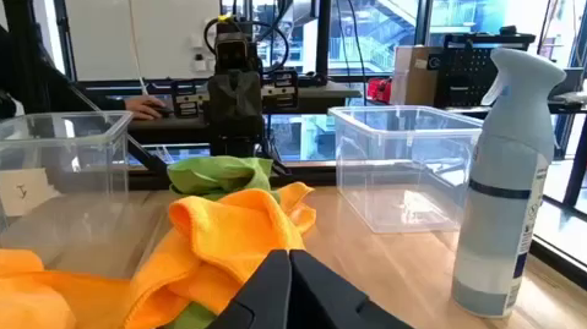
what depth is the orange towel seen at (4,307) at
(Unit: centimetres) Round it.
30 centimetres

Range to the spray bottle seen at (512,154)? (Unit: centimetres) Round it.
33 centimetres

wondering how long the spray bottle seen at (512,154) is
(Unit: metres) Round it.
0.24 metres

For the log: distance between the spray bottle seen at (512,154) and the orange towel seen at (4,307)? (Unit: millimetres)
426 millimetres

